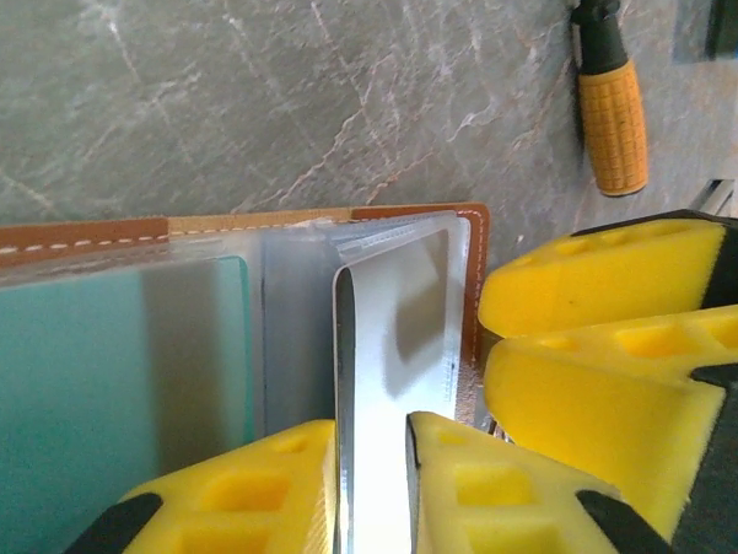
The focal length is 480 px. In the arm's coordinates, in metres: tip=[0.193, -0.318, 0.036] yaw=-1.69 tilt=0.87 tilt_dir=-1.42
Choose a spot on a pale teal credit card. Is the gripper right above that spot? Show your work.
Pale teal credit card: pixel (119, 381)
Going straight down, the gripper lands at: (313, 405)
Offset right in the picture ≈ -0.038 m
Offset up in the picture ≈ 0.021 m
Picture right, in the arm's axes = (cos(yaw), sin(yaw)) = (cos(-1.69), sin(-1.69)) = (-0.119, -0.993)
Picture up, in the arm's axes = (-sin(yaw), cos(yaw)) = (0.993, -0.119)
Move = offset right × picture right + offset up × picture up = -0.038 × (-0.119, -0.993) + 0.021 × (0.993, -0.119) = (0.025, 0.035) m
Target = tip + move = (0.193, -0.318) + (0.025, 0.035) = (0.218, -0.283) m
Length of the move = √(0.025² + 0.035²) = 0.043 m
Lined up (within 0.02 m)? 0.043 ≥ 0.02, so no
